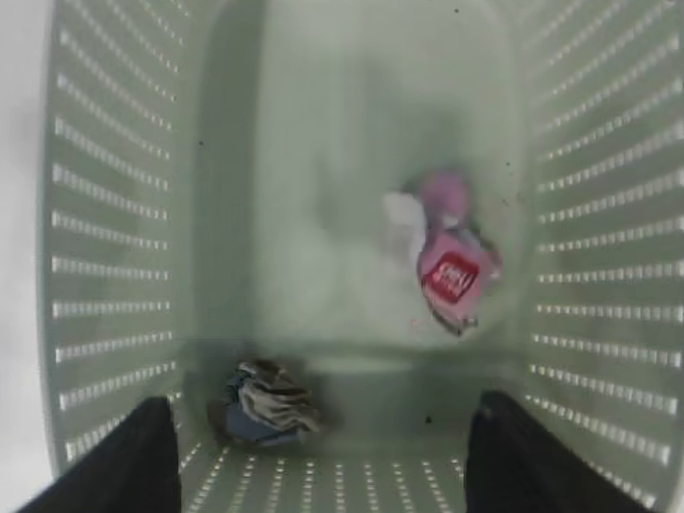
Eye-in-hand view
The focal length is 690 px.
Relative to the end effector, the basket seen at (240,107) falls on the left.
In the gripper's forward direction, the gap from the tips to the basket measures 16.0 cm.
In the gripper's camera frame, the direction toward the basket is up.
